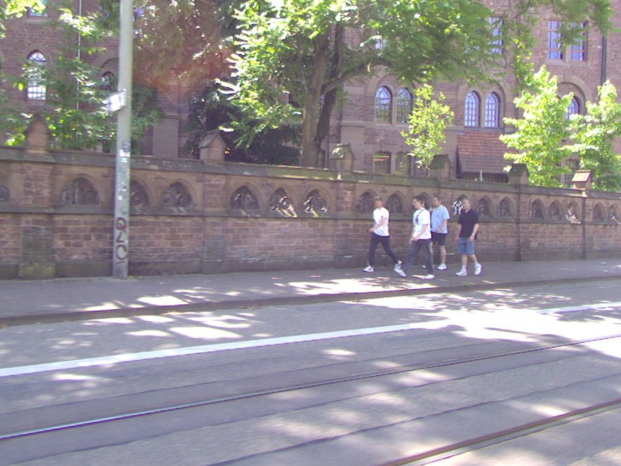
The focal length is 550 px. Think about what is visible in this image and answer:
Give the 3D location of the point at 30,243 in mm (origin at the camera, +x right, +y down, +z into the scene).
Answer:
(-4884, 176, 9160)

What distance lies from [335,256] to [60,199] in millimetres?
6384

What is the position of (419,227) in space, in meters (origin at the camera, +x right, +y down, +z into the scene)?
(2.37, -0.12, 12.69)

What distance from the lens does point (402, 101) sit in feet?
104

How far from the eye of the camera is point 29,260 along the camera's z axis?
9.11 metres

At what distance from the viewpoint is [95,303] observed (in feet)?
25.2

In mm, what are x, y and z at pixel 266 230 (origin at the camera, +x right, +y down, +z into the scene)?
(-1001, -66, 12259)

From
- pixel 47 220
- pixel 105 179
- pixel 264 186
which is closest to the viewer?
pixel 47 220

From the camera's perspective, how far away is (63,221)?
31.4 feet

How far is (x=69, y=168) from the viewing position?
31.5 feet

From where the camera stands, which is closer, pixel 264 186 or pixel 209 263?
pixel 209 263

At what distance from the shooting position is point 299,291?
383 inches

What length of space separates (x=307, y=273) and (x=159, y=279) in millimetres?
3296

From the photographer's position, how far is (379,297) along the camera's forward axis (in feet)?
33.3

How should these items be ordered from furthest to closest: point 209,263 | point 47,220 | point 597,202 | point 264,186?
point 597,202
point 264,186
point 209,263
point 47,220

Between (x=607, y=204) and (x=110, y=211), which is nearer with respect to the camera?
(x=110, y=211)

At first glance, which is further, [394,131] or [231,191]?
[394,131]

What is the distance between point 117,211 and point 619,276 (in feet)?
42.2

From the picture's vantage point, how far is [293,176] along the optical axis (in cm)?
1259

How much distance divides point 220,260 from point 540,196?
457 inches

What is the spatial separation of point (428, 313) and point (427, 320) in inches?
20.0

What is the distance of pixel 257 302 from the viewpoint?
8.94 meters

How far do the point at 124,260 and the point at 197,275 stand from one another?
1407 millimetres
